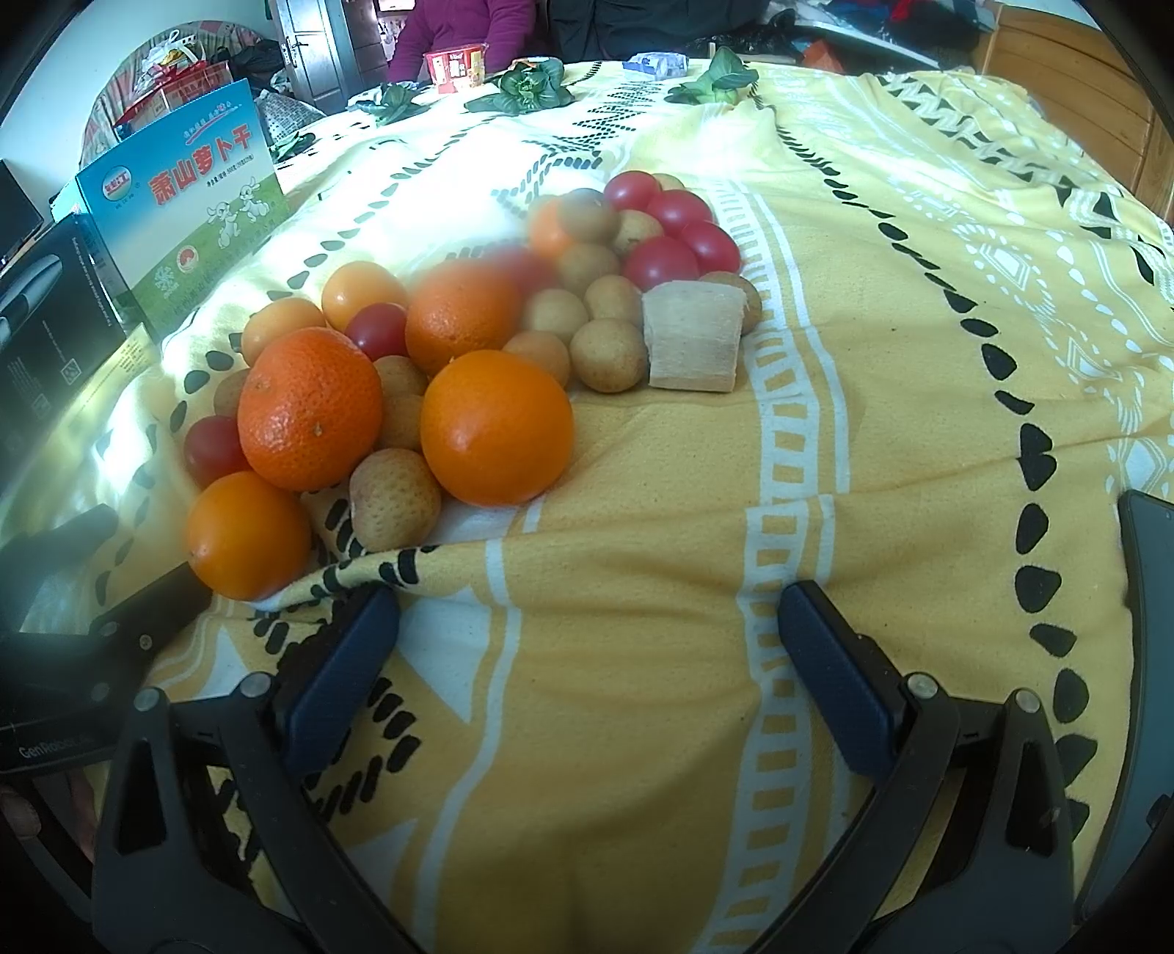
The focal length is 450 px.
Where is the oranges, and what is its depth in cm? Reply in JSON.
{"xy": [494, 425], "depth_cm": 9.2}
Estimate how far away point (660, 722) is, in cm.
7.1
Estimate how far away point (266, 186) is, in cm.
24.9
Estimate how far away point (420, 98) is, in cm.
62.8
